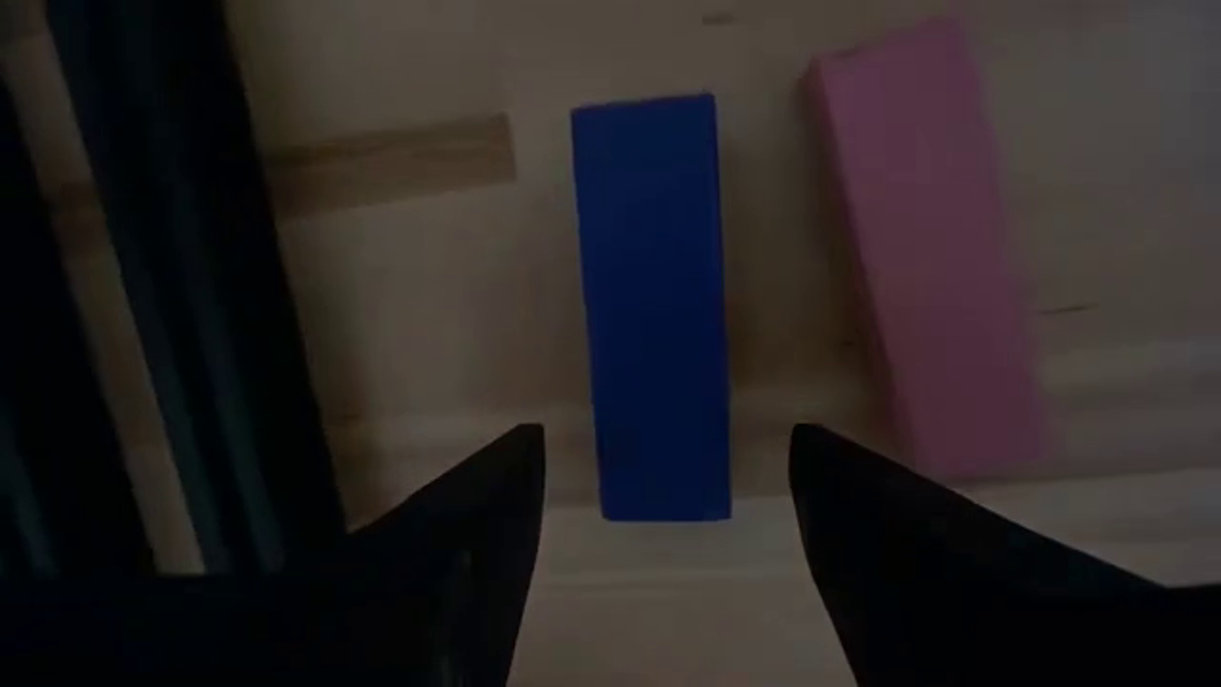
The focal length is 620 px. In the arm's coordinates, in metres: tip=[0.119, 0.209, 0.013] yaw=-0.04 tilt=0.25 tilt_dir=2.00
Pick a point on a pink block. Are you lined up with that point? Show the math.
Pink block: pixel (924, 249)
Spot straight below the gripper: (673, 446)
Gap right in the picture ≈ 0.045 m
Gap up in the picture ≈ 0.036 m
Picture right, in the arm's axes = (cos(yaw), sin(yaw)) = (cos(-0.04), sin(-0.04)) = (0.999, -0.040)
Picture up, in the arm's axes = (-sin(yaw), cos(yaw)) = (0.040, 0.999)
Move = gap right × picture right + gap up × picture up = 0.045 × (0.999, -0.040) + 0.036 × (0.040, 0.999) = (0.046, 0.034) m
Goal = tip + move = (0.119, 0.209) + (0.046, 0.034) = (0.165, 0.243) m
Distance to move = √(0.046² + 0.034²) = 0.057 m
Lined up (within 0.02 m)? 0.057 ≥ 0.02, so no
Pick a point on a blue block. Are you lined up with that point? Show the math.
Blue block: pixel (651, 304)
Spot straight below the gripper: (673, 446)
Gap right in the picture ≈ -0.003 m
Gap up in the picture ≈ 0.026 m
Picture right, in the arm's axes = (cos(yaw), sin(yaw)) = (cos(-0.04), sin(-0.04)) = (0.999, -0.040)
Picture up, in the arm's axes = (-sin(yaw), cos(yaw)) = (0.040, 0.999)
Move = gap right × picture right + gap up × picture up = -0.003 × (0.999, -0.040) + 0.026 × (0.040, 0.999) = (-0.002, 0.026) m
Goal = tip + move = (0.119, 0.209) + (-0.002, 0.026) = (0.117, 0.235) m
Distance to move = √((-0.002)² + 0.026²) = 0.026 m
Lined up (within 0.02 m)? 0.026 ≥ 0.02, so no
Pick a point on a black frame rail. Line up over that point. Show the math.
Black frame rail: pixel (155, 287)
Spot straight below the gripper: (673, 446)
Gap right in the picture ≈ -0.109 m
Gap up in the picture ≈ 0.030 m
Picture right, in the arm's axes = (cos(yaw), sin(yaw)) = (cos(-0.04), sin(-0.04)) = (0.999, -0.040)
Picture up, in the arm's axes = (-sin(yaw), cos(yaw)) = (0.040, 0.999)
Move = gap right × picture right + gap up × picture up = -0.109 × (0.999, -0.040) + 0.030 × (0.040, 0.999) = (-0.108, 0.034) m
Goal = tip + move = (0.119, 0.209) + (-0.108, 0.034) = (0.011, 0.243) m
Distance to move = √((-0.108)² + 0.034²) = 0.113 m
Lined up already (within 0.02 m)? 0.113 ≥ 0.02, so no
